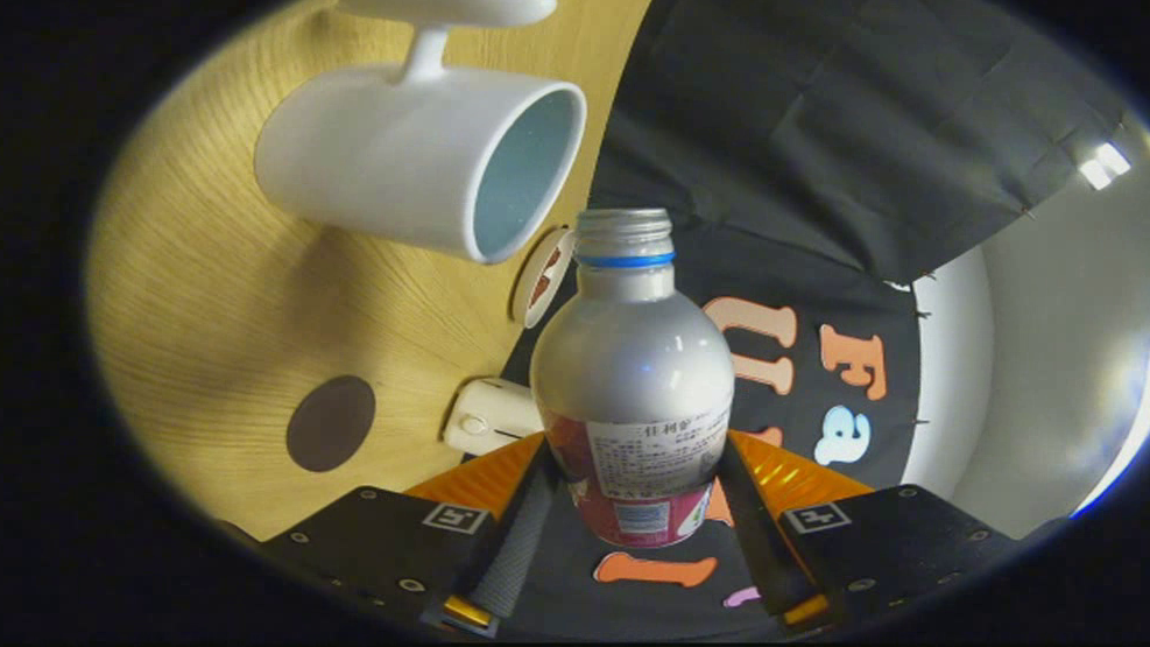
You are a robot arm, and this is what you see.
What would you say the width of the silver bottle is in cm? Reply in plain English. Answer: Around 5.9 cm across.
